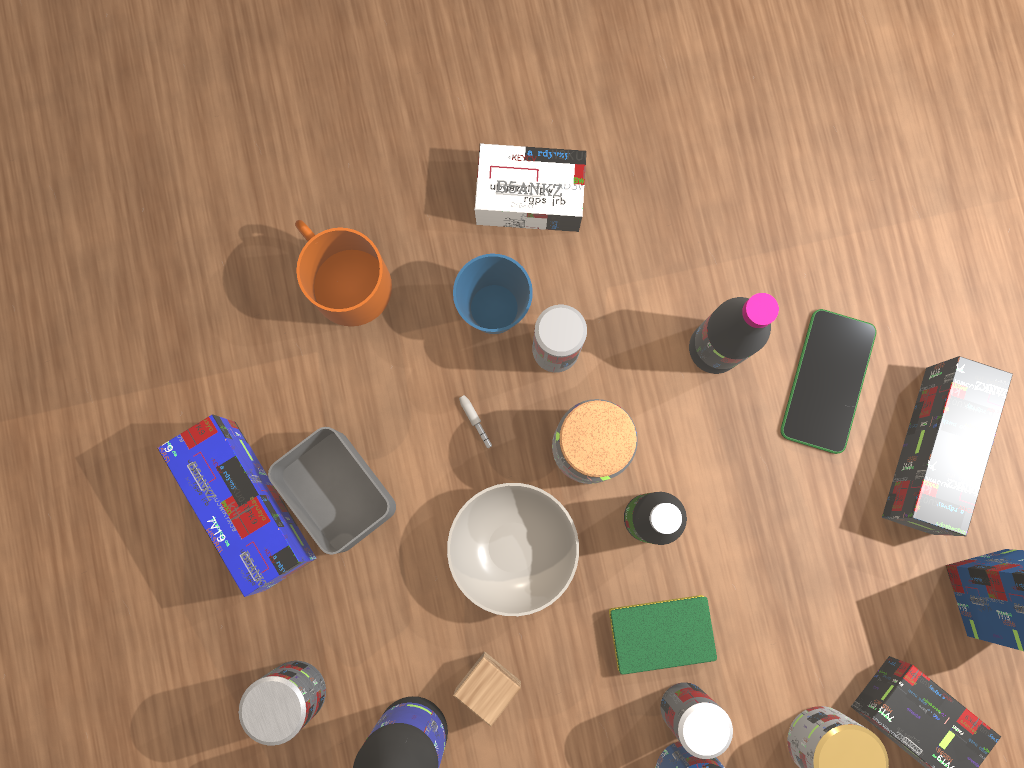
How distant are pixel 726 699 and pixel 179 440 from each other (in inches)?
25.41

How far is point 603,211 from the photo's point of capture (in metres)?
1.23

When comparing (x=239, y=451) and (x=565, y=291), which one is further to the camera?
(x=565, y=291)

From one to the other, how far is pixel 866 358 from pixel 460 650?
1.824ft

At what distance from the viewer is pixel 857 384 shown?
1.20 meters

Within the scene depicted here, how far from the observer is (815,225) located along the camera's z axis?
1232 mm

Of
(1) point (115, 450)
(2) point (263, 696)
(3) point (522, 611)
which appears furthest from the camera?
(1) point (115, 450)

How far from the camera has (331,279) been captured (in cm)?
122.1

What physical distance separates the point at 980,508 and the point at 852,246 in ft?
1.07

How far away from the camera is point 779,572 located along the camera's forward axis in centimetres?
118.5

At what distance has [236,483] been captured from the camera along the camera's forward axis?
3.617 feet

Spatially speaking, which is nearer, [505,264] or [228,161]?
[505,264]

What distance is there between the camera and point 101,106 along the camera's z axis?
49.21 inches

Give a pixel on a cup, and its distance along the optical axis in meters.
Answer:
[492,293], 1.219 meters

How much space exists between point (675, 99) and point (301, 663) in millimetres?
762

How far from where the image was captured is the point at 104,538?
46.85 inches

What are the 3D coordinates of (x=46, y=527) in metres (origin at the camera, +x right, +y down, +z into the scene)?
(-0.516, 0.159, 1.192)

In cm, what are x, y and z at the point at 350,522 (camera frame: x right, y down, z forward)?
(-17.9, 15.3, 118.9)

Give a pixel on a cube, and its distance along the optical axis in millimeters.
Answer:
[487,689], 1121 millimeters
